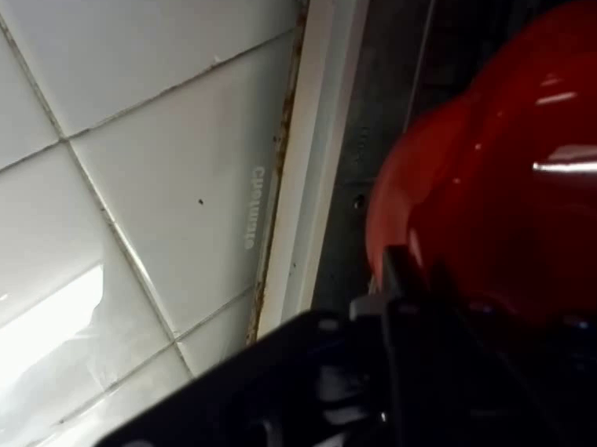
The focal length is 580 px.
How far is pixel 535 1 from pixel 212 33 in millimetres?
159

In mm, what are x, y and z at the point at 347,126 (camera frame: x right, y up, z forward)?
(22, 43, 255)

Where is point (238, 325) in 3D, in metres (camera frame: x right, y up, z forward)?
(-0.031, -0.052, 0.296)

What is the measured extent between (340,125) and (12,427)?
0.596 ft

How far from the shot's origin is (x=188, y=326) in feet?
0.903

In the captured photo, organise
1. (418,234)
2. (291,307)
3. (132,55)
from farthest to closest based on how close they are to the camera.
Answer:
1. (291,307)
2. (132,55)
3. (418,234)

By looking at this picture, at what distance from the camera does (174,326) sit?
27.1cm

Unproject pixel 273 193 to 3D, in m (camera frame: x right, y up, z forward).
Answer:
(-0.011, 0.013, 0.247)

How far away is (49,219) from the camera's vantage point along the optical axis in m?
0.214

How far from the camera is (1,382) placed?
0.748 ft

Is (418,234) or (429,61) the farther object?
(429,61)

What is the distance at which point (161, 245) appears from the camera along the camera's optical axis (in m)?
0.248

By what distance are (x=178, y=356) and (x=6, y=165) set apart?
0.124 m

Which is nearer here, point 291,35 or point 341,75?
point 341,75

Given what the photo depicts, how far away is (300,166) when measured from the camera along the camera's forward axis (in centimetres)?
24.1

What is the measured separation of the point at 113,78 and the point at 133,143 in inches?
1.03

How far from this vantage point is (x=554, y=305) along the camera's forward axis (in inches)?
7.69

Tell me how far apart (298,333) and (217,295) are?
6.58 inches

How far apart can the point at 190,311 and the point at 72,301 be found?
0.057 metres

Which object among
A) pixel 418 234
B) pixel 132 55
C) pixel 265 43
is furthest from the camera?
pixel 265 43

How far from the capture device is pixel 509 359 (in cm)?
10.2

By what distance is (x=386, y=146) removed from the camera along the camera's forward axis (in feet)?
0.916

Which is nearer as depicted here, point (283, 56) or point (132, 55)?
point (132, 55)
